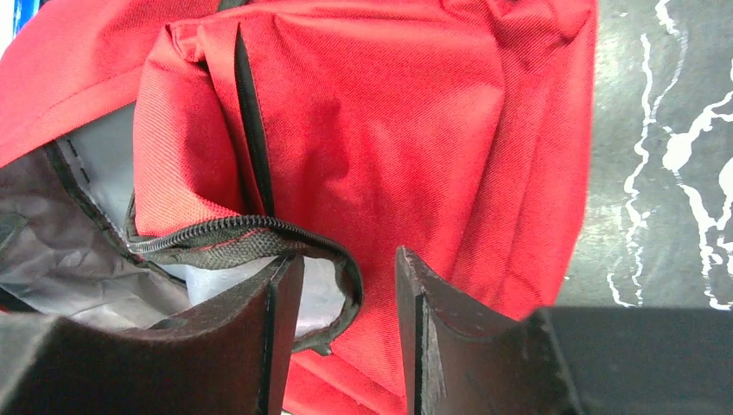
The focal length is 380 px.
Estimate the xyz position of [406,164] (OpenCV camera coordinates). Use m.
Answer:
(0.024, -0.028, 0.224)

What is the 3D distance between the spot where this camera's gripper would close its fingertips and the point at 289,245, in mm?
26

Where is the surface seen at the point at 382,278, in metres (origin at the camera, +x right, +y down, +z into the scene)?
(0.011, 0.046, 0.259)

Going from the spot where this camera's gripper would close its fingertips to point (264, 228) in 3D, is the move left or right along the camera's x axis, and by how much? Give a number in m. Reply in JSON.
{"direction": "left", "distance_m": 0.034}

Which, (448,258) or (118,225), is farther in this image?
(118,225)

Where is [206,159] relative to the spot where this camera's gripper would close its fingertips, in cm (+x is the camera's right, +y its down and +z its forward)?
(-7.3, -4.4, 3.9)

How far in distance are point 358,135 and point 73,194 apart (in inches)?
11.70

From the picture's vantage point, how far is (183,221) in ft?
0.544

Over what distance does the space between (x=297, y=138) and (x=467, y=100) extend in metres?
0.100

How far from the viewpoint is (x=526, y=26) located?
180 millimetres

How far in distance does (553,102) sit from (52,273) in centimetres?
41.1

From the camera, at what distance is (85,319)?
0.318 m

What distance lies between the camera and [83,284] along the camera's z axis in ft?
1.101

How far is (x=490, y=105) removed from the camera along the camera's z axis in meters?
0.193

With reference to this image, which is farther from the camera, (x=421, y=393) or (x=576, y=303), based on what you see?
(x=576, y=303)

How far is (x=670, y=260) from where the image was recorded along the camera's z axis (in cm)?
23.2

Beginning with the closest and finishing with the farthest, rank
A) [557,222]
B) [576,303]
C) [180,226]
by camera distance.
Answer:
[180,226], [557,222], [576,303]

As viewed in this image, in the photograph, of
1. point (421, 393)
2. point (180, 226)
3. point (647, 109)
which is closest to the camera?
point (421, 393)

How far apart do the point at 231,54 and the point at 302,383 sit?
0.785 feet

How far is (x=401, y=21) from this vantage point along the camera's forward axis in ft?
0.632

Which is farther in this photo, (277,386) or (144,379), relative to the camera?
(277,386)

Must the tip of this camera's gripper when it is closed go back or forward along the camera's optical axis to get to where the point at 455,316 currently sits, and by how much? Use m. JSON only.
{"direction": "back", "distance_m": 0.073}

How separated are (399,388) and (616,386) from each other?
0.255 meters

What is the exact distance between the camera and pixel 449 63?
7.58 inches

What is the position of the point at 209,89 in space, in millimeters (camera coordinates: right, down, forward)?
(-86, -67, 204)

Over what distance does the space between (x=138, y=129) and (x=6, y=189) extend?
0.742ft

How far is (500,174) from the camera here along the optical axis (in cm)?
20.8
